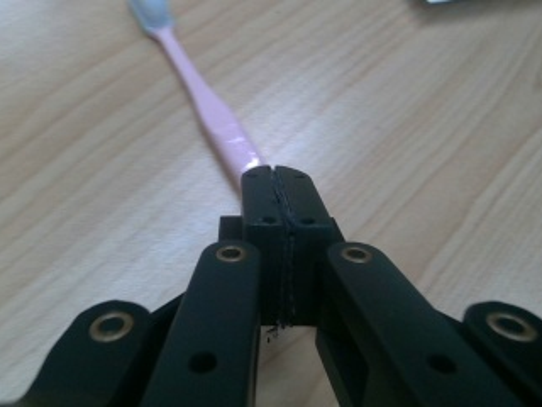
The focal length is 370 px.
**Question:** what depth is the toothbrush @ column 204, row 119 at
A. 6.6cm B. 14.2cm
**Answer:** B. 14.2cm

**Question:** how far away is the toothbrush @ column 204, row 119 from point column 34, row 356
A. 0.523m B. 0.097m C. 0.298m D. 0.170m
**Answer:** B. 0.097m

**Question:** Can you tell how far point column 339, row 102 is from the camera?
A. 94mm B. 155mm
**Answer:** B. 155mm

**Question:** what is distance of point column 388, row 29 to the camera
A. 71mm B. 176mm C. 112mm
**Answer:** B. 176mm

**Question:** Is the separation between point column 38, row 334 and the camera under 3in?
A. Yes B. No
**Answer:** B. No

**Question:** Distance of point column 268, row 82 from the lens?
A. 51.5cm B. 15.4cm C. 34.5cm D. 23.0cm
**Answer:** B. 15.4cm

